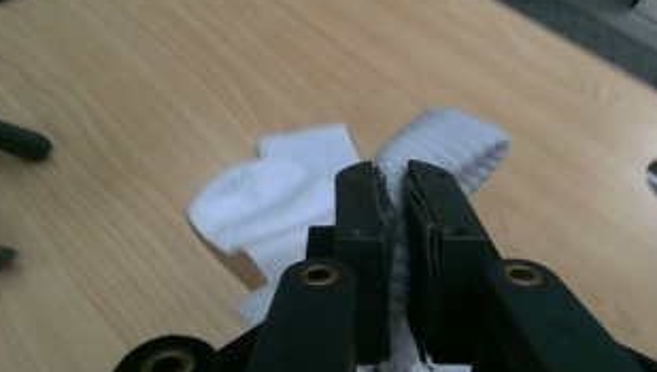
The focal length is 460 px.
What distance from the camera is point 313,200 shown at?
1.032 feet

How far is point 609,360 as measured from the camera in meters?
0.05

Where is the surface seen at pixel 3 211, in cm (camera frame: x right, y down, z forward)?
(-22.6, 1.8, 33.0)

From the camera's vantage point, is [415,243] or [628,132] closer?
[415,243]

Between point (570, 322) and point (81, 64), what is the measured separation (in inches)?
17.47

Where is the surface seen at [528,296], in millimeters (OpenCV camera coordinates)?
(28, 15, 63)

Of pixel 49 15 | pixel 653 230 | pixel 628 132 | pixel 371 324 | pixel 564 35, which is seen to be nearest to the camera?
pixel 371 324

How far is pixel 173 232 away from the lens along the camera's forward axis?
0.32 metres

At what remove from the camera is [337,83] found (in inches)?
15.58

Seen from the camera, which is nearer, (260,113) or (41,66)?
(260,113)

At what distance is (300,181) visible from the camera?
0.33 meters

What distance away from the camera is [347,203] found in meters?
0.09

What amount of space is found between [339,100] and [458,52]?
0.417ft

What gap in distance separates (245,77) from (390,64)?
128 mm

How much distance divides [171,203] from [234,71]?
0.446ft

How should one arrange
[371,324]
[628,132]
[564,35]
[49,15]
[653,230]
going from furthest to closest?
[564,35]
[49,15]
[628,132]
[653,230]
[371,324]

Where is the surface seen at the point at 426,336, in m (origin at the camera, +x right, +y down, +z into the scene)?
(0.017, 0.026, 0.080)

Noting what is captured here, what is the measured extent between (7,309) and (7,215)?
0.229 ft

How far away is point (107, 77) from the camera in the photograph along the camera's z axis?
399 millimetres

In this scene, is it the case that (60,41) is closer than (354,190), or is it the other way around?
(354,190)

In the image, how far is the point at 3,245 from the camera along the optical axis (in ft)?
1.04

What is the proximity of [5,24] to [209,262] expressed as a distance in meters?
0.32

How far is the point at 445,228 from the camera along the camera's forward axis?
7.6 centimetres
